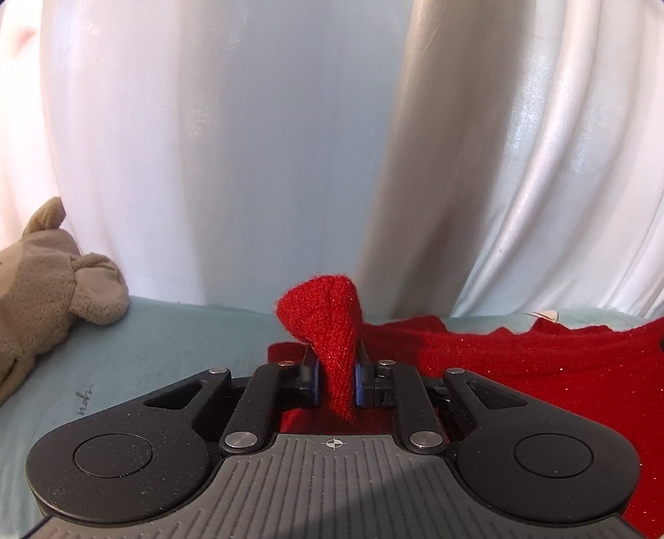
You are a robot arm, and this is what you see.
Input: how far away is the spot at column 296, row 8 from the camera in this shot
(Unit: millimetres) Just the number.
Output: 193
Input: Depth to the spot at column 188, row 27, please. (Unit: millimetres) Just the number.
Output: 197
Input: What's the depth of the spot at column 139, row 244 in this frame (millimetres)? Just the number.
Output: 338
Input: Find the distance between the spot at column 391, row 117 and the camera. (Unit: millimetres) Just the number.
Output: 246
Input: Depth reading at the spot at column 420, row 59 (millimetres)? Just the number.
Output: 207
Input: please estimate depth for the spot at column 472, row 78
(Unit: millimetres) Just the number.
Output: 226
